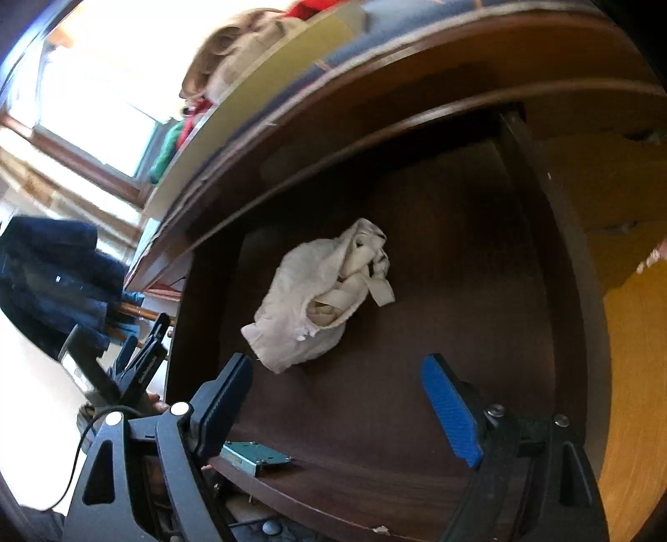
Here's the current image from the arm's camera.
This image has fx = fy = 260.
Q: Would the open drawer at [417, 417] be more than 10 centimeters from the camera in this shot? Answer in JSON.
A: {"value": true}
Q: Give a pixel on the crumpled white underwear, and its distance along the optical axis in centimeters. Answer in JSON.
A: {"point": [321, 300], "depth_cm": 21.4}
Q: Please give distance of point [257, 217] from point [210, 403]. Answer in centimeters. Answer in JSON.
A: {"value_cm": 38.1}
